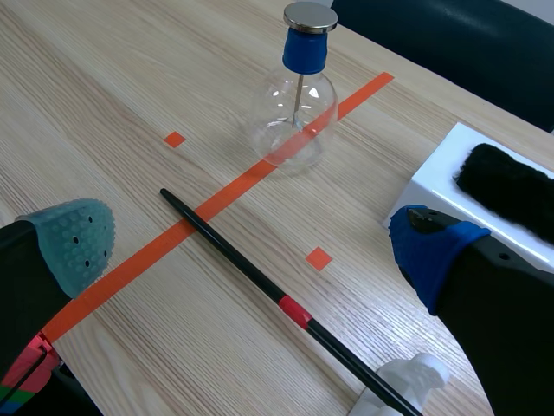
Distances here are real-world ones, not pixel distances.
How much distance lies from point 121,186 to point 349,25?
524 mm

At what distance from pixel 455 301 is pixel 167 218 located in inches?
11.58

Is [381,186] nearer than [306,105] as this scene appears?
No

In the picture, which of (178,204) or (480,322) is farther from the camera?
(178,204)

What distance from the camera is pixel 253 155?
0.394m

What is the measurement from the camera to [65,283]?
0.294ft

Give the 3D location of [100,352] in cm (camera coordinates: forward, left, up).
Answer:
(26.0, 14.1, -11.3)

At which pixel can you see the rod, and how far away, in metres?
[260, 276], 0.290 metres

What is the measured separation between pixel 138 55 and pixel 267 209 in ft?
1.027

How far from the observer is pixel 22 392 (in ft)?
0.795

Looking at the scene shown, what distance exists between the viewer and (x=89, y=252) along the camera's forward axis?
9.7 cm

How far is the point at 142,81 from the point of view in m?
0.446

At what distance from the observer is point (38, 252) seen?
82 mm

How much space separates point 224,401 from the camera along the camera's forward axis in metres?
0.251

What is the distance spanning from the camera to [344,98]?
473 mm

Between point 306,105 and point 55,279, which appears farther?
point 306,105

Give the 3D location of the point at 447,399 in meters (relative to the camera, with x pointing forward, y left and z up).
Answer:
(0.267, -0.131, -0.154)

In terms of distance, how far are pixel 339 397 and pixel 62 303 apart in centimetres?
23.2
